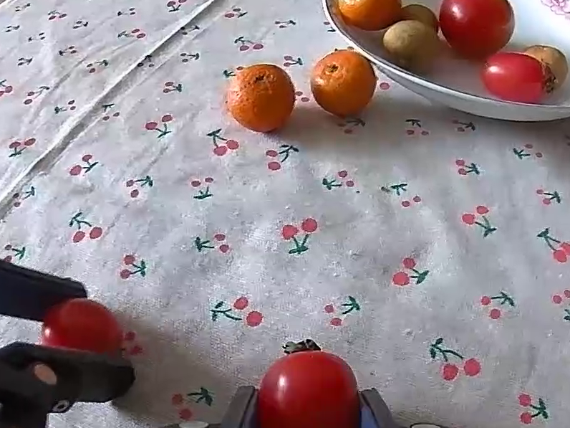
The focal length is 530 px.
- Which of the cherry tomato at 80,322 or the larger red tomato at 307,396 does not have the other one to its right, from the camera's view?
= the larger red tomato
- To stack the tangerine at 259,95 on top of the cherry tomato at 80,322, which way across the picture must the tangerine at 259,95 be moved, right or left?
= left
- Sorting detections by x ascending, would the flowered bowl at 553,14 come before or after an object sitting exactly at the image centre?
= after
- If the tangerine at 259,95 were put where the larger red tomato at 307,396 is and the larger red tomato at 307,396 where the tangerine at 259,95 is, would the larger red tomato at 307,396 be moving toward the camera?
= no
